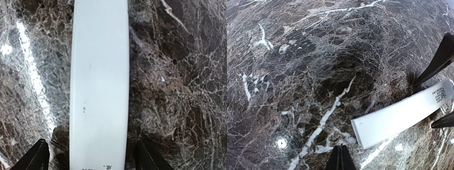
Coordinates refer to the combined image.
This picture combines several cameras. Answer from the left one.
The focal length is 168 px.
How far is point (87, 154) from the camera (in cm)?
7.4
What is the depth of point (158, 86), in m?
0.099
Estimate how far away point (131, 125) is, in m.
0.098
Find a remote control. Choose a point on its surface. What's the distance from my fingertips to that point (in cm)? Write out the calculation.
Where the fingertips would meet: pixel (92, 148), depth ≈ 9.4 cm
Remote control: pixel (99, 77), depth ≈ 7.9 cm
Ahead = object depth - fingertip depth = 7.9 - 9.4 = -1.5 cm
Right of the fingertips ≈ 0.3 cm
Down from the fingertips ≈ -4.5 cm
Total distance = sqrt(ahead^2 + right^2 + down^2) = sqrt((-1.5)^2 + 0.3^2 + (-4.5)^2) = 4.8 cm
